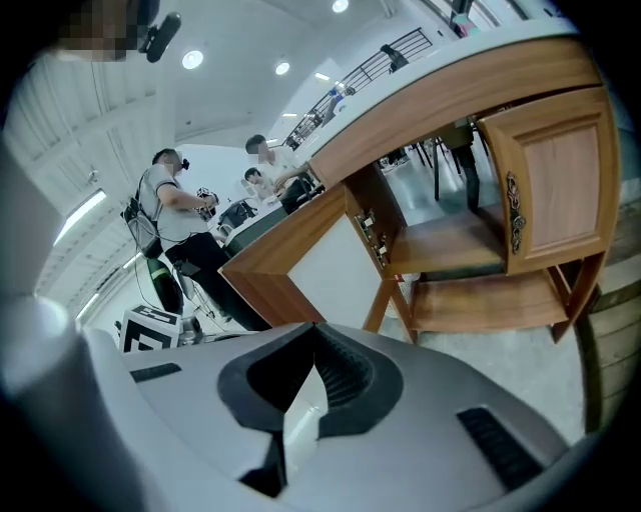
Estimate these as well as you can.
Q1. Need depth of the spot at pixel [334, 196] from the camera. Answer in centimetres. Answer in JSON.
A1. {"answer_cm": 27.7}

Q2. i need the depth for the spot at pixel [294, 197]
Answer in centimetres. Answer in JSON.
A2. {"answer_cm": 136.7}

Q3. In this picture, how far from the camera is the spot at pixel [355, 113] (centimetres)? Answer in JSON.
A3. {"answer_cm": 18.5}

